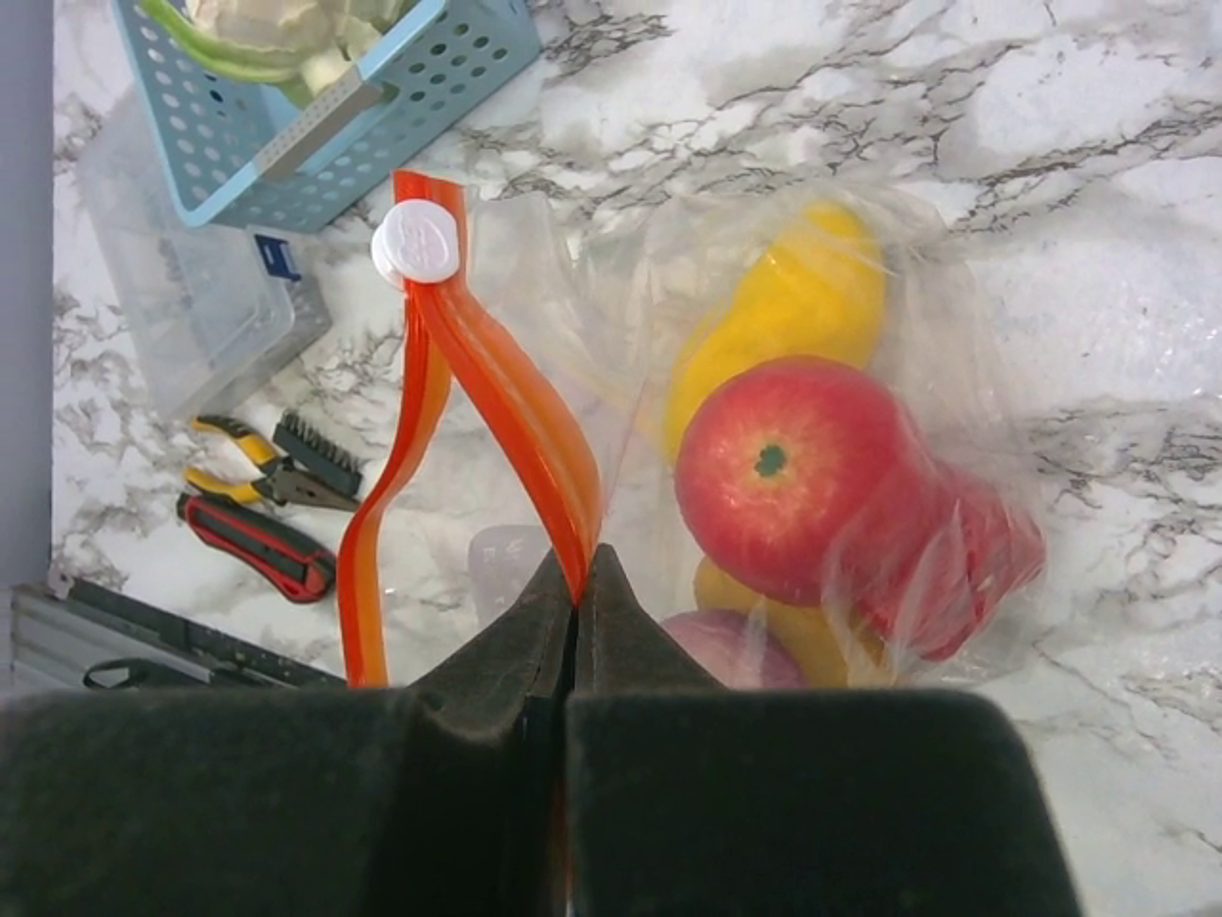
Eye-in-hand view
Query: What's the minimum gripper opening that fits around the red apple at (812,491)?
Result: 0.076 m
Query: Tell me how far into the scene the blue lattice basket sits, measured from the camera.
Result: 0.400 m
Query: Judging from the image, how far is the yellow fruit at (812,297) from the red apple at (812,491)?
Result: 0.101 m
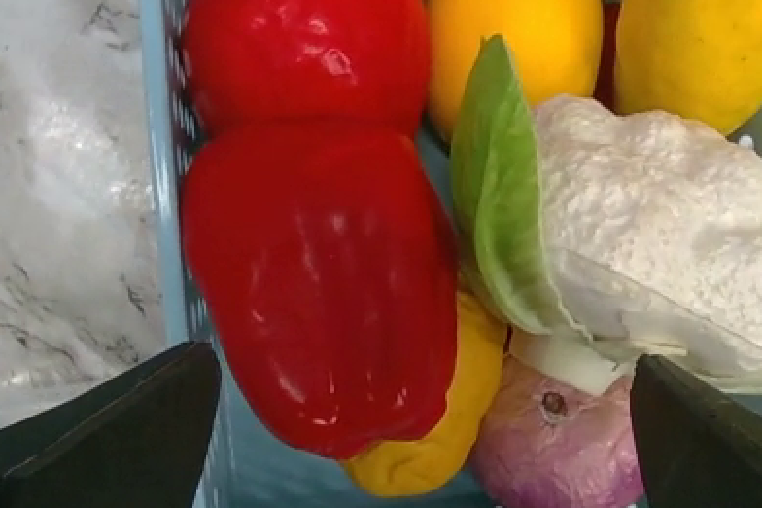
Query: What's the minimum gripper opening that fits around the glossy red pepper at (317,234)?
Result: 0.066 m
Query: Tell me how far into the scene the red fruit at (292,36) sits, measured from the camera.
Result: 0.208 m
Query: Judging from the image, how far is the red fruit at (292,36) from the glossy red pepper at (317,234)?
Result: 0.061 m
